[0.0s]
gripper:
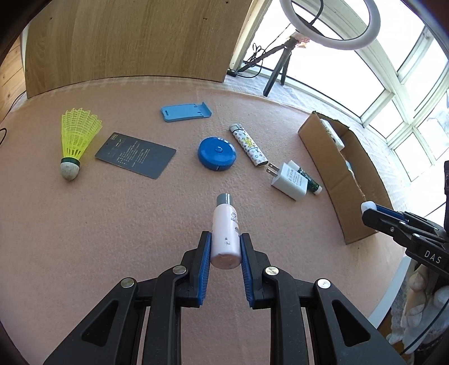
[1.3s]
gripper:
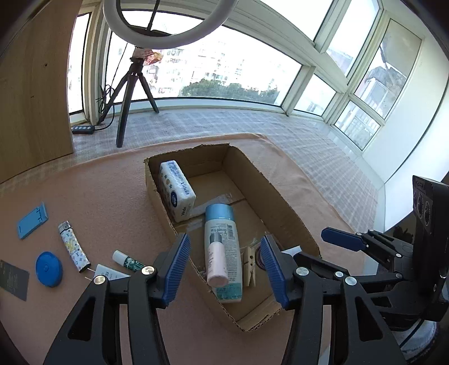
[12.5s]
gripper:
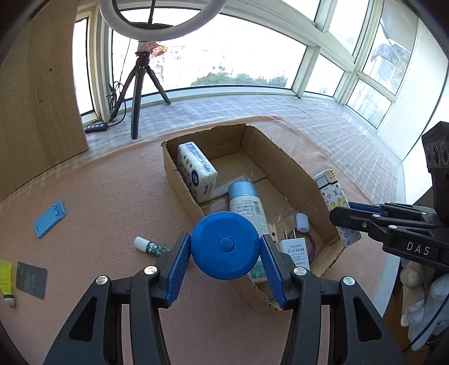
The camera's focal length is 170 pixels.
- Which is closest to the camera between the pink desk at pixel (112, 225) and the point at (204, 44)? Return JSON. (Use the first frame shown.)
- {"value": "pink desk at pixel (112, 225)"}
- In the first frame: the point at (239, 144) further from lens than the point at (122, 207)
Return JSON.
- {"value": true}
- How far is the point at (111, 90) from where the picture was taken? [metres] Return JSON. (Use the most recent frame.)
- {"value_m": 0.297}
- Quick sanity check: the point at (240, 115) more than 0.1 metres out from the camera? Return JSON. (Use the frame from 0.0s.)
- {"value": true}
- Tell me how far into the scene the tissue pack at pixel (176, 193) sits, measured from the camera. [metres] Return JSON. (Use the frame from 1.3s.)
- {"value_m": 0.214}
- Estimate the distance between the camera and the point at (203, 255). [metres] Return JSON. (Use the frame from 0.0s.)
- {"value_m": 0.094}
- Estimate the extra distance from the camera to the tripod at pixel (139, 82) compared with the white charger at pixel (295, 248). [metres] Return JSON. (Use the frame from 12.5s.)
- {"value_m": 0.084}
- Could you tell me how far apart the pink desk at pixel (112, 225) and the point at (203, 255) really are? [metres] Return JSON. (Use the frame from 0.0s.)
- {"value_m": 0.113}
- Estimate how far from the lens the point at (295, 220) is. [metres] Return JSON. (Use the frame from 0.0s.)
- {"value_m": 0.220}
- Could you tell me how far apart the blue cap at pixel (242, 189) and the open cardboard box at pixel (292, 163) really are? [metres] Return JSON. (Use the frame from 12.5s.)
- {"value_m": 0.095}
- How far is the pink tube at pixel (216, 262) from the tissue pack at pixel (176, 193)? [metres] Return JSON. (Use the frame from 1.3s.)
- {"value_m": 0.098}
